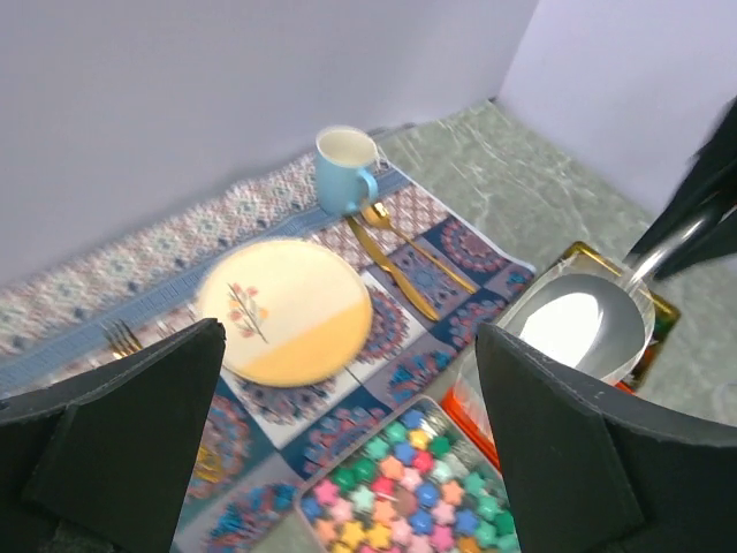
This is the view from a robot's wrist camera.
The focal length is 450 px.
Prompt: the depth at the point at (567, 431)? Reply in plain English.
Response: Depth: 3.2 in.

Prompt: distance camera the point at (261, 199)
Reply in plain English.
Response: Around 25.9 in.

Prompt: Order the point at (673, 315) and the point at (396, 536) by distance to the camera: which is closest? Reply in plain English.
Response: The point at (396, 536), it seems.

